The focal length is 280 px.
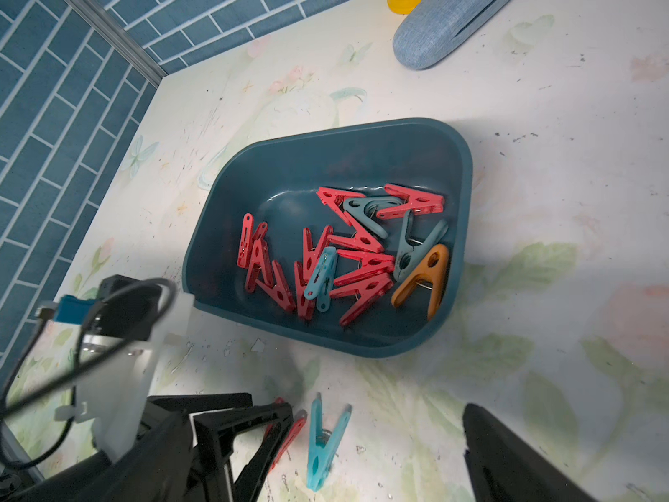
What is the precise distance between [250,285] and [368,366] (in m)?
0.148

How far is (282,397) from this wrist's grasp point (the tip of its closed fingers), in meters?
0.174

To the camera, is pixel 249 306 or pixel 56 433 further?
pixel 56 433

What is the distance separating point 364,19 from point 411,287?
0.377 metres

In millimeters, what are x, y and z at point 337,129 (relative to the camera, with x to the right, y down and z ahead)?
(2, -99, 250)

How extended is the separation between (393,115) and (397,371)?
0.814 ft

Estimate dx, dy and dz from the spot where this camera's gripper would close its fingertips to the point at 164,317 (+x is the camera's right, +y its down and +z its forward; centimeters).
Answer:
(-8.3, -2.1, 4.6)

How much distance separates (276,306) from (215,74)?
1.636 ft

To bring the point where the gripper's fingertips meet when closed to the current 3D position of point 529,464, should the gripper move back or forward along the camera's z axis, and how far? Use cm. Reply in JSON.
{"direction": "back", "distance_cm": 2.5}

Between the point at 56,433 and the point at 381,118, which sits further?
the point at 56,433

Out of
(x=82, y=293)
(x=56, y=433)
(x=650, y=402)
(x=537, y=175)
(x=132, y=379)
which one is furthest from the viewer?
(x=82, y=293)

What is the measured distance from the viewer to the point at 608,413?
0.167 metres

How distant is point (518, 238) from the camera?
221mm

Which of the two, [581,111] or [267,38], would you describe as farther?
[267,38]

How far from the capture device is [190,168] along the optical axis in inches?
18.37

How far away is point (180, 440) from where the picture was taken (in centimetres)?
8.5

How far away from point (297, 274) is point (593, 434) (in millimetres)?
227

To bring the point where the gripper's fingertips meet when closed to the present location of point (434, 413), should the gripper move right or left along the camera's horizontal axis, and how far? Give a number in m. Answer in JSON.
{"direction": "right", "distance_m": 0.074}

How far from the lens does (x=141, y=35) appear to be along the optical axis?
24.17 inches

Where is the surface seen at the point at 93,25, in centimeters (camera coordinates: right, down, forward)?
(-51.0, -44.1, 57.8)

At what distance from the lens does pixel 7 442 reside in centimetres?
39.6

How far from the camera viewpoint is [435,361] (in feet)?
0.694

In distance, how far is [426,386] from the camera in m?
0.207

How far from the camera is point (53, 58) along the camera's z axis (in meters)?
0.531

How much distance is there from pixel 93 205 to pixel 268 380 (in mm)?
625

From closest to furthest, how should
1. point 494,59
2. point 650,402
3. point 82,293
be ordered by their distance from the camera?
point 650,402, point 494,59, point 82,293

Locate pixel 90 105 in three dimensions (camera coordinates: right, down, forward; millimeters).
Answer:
(-528, -292, 587)
